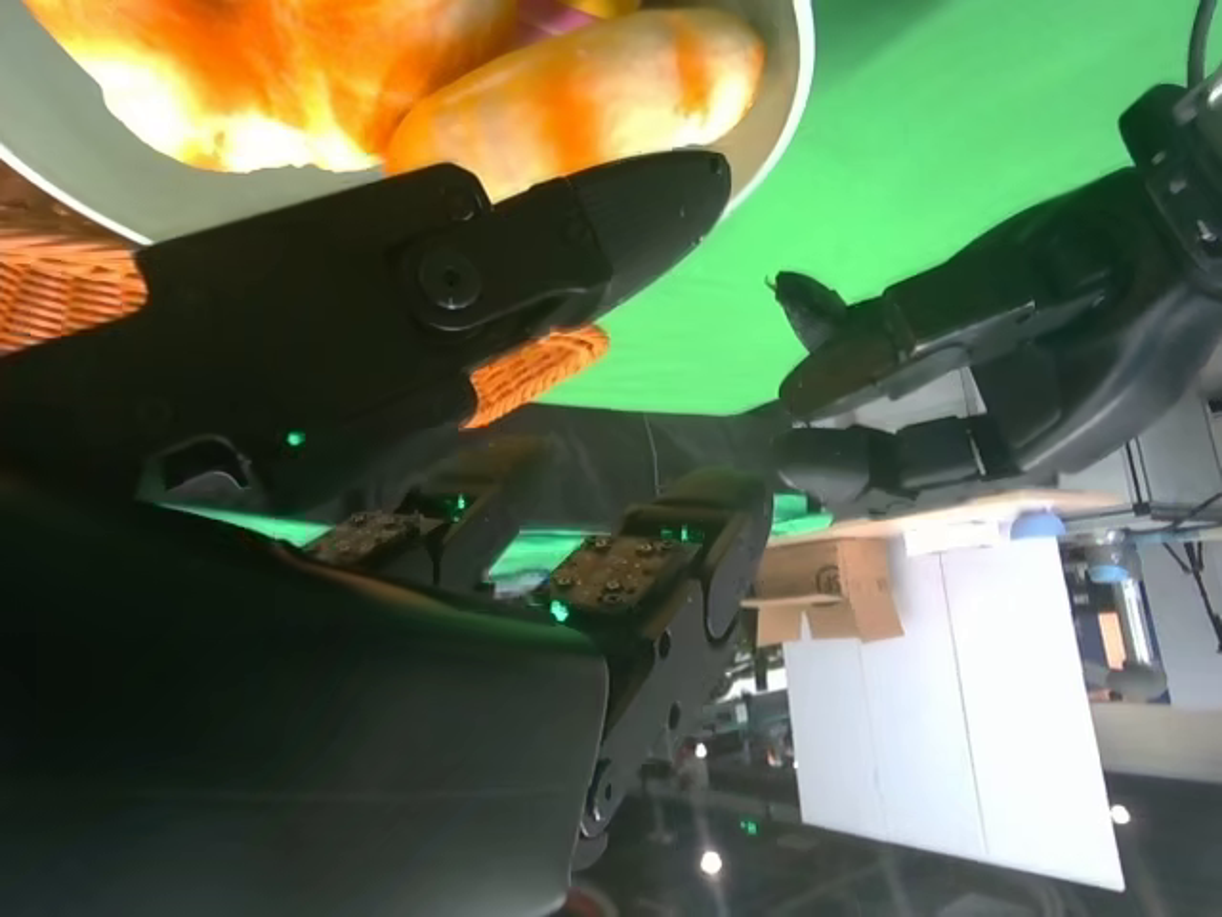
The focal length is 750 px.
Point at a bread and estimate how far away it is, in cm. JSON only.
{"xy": [573, 86], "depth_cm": 16.0}
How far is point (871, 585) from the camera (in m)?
2.533
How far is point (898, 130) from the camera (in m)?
0.367
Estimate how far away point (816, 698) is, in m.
2.961
